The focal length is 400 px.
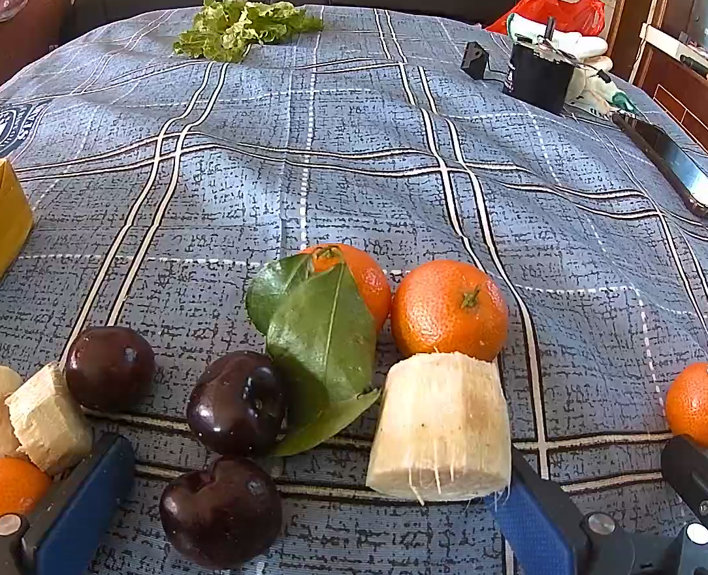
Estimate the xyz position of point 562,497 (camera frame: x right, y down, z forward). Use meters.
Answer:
(0.050, 0.046, 0.074)

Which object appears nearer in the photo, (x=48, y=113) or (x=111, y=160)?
(x=111, y=160)

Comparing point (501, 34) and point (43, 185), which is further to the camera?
point (501, 34)

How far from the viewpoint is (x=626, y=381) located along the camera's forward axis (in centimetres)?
13.1

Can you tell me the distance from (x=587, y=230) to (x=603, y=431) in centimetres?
11.2

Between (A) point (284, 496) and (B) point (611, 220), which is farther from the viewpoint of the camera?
(B) point (611, 220)

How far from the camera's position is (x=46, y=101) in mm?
256

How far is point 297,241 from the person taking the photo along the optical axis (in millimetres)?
159

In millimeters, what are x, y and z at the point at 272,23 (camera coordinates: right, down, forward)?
(-75, -279, 350)

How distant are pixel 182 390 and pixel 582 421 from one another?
0.447 ft

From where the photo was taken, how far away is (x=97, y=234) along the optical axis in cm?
15.7

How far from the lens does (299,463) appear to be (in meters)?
0.104

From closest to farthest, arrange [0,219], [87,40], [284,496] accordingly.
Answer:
[284,496] → [0,219] → [87,40]

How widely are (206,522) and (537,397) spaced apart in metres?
0.110

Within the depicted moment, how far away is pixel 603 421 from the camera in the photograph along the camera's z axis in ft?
0.392

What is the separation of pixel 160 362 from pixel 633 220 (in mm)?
262

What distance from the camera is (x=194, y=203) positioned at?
0.174 m

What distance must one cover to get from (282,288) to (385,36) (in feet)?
1.343

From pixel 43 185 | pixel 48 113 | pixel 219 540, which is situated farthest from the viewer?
pixel 48 113

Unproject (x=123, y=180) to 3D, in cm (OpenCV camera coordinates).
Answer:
(-12.0, -6.0, 18.4)

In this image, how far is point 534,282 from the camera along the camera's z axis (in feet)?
0.533

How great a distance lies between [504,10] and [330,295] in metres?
1.487

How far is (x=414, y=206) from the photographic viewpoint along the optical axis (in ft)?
0.592
